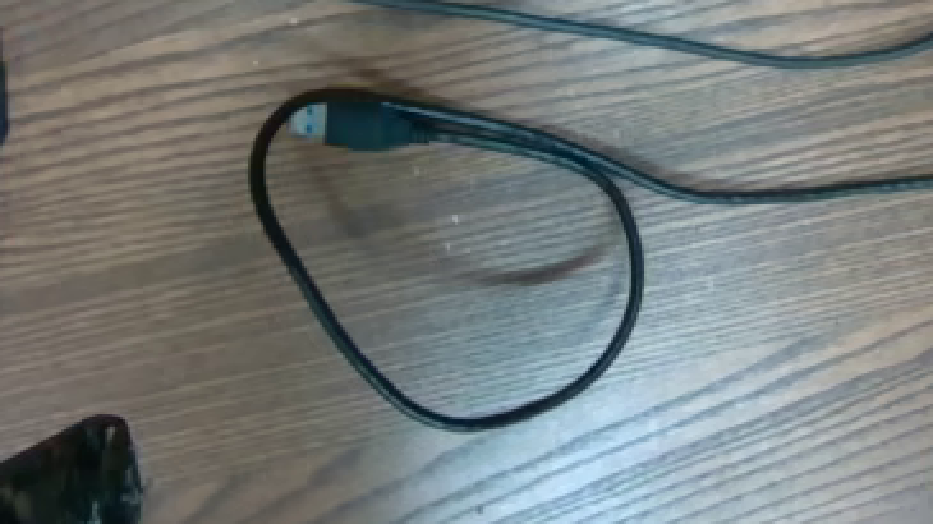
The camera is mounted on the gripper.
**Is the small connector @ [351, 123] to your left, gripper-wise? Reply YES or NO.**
YES.

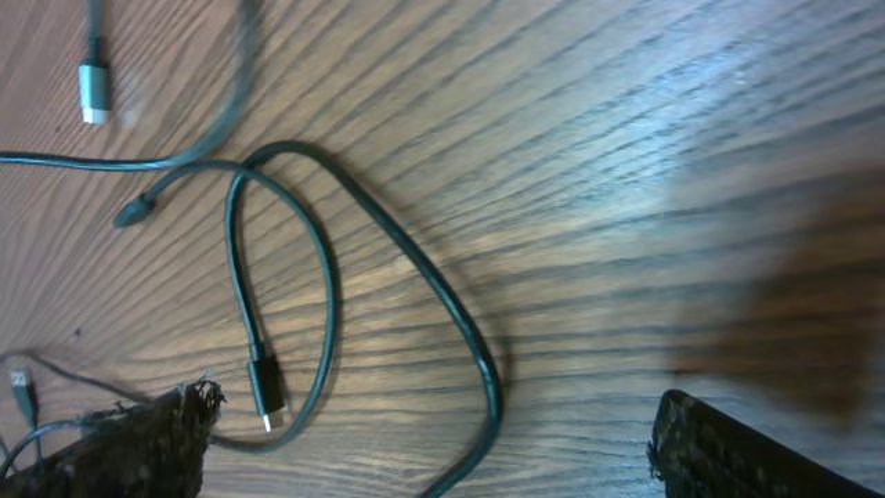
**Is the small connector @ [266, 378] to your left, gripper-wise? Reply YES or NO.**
YES.

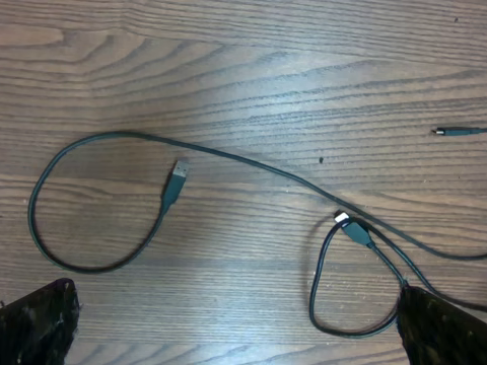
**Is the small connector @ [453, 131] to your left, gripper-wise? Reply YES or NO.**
NO.

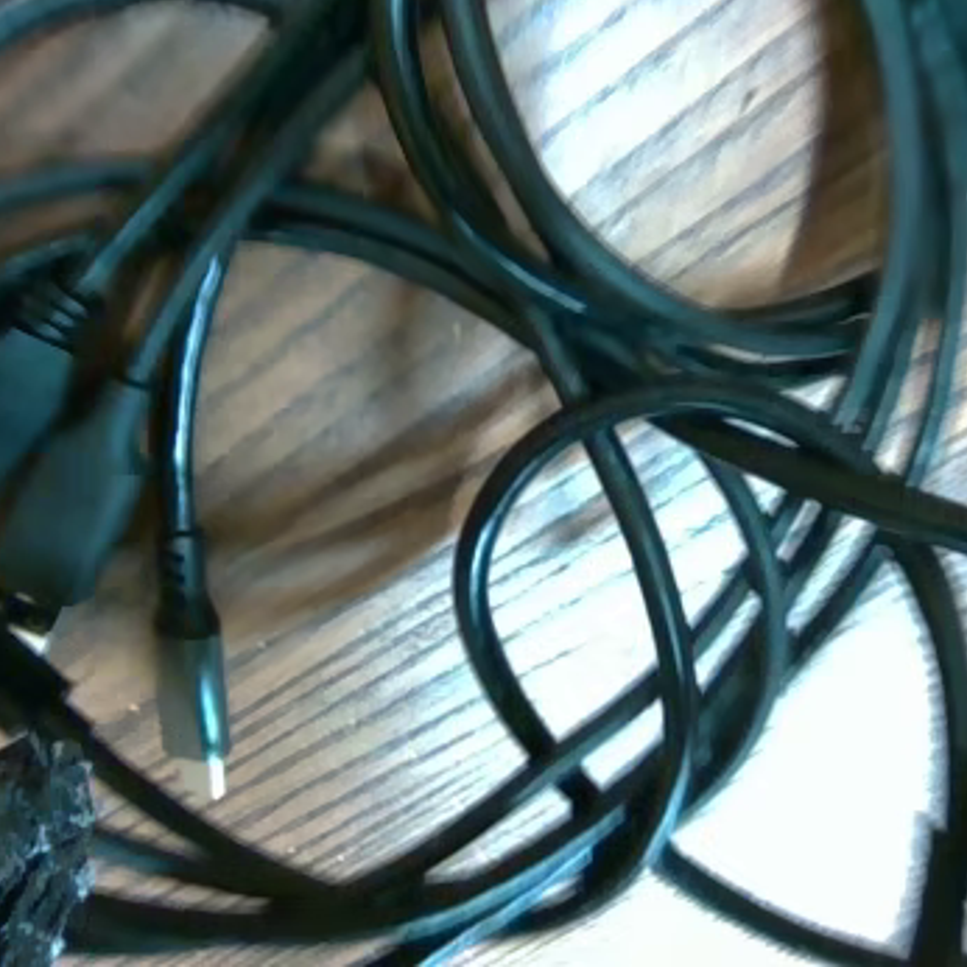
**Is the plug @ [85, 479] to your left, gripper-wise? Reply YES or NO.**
YES.

